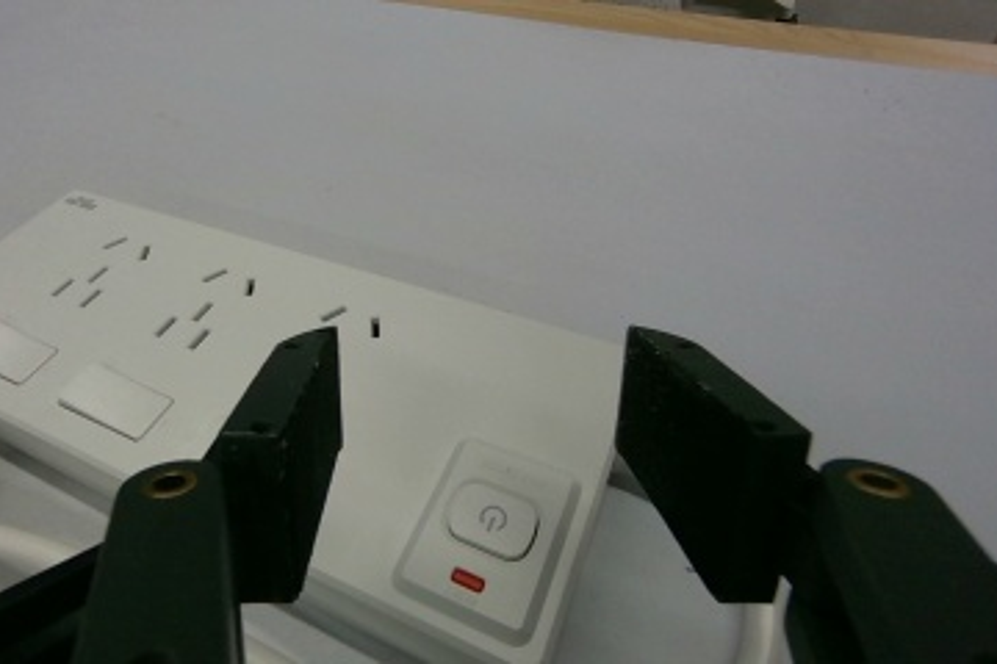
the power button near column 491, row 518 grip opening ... 2 centimeters
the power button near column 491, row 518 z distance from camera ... 13 centimeters
